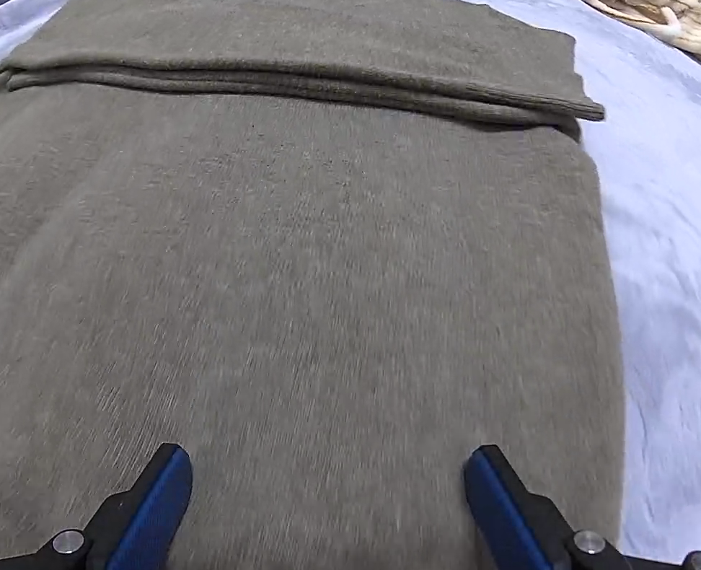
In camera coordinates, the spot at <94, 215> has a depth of 158 millimetres.
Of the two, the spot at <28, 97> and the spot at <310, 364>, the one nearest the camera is the spot at <310, 364>.
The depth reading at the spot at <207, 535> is 94 millimetres.
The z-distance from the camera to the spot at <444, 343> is 132 millimetres.
